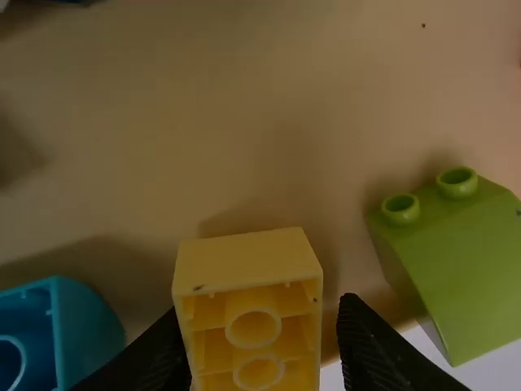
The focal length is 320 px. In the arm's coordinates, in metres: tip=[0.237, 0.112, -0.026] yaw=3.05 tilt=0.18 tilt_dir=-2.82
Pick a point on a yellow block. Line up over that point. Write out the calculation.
Yellow block: at (248, 260)
Where the gripper would land: (269, 314)
Gap right in the picture ≈ -0.006 m
Gap up in the picture ≈ 0.027 m
Picture right, in the arm's axes = (cos(yaw), sin(yaw)) = (cos(3.05), sin(3.05)) = (-0.996, 0.091)
Picture up, in the arm's axes = (-sin(yaw), cos(yaw)) = (-0.091, -0.996)
Move = gap right × picture right + gap up × picture up = -0.006 × (-0.996, 0.091) + 0.027 × (-0.091, -0.996) = (0.004, -0.027) m
New position = tip + move = (0.237, 0.112) + (0.004, -0.027) = (0.241, 0.085) m
Length of the move = √(0.004² + (-0.027)²) = 0.027 m
Lined up already (within 0.02 m)? 0.027 ≥ 0.02, so no
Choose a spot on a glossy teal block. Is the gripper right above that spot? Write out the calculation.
Glossy teal block: at (90, 333)
Where the gripper would land: (269, 314)
Gap right in the picture ≈ -0.044 m
Gap up in the picture ≈ 0.012 m (measured in the arm's xy plane; from this camera angle, the point appears below the landing spot)
Picture right, in the arm's axes = (cos(yaw), sin(yaw)) = (cos(3.05), sin(3.05)) = (-0.996, 0.091)
Picture up, in the arm's axes = (-sin(yaw), cos(yaw)) = (-0.091, -0.996)
Move = gap right × picture right + gap up × picture up = -0.044 × (-0.996, 0.091) + 0.012 × (-0.091, -0.996) = (0.043, -0.016) m
New position = tip + move = (0.237, 0.112) + (0.043, -0.016) = (0.280, 0.096) m
Length of the move = √(0.043² + (-0.016)²) = 0.046 m
Lined up (within 0.02 m)? 0.046 ≥ 0.02, so no
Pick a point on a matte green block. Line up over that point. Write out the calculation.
Matte green block: at (479, 260)
Where the gripper would land: (269, 314)
Gap right in the picture ≈ 0.045 m
Gap up in the picture ≈ 0.027 m
Picture right, in the arm's axes = (cos(yaw), sin(yaw)) = (cos(3.05), sin(3.05)) = (-0.996, 0.091)
Picture up, in the arm's axes = (-sin(yaw), cos(yaw)) = (-0.091, -0.996)
Move = gap right × picture right + gap up × picture up = 0.045 × (-0.996, 0.091) + 0.027 × (-0.091, -0.996) = (-0.047, -0.023) m
New position = tip + move = (0.237, 0.112) + (-0.047, -0.023) = (0.190, 0.089) m
Length of the move = √((-0.047)² + (-0.023)²) = 0.052 m
Lined up already (within 0.02 m)? 0.052 ≥ 0.02, so no
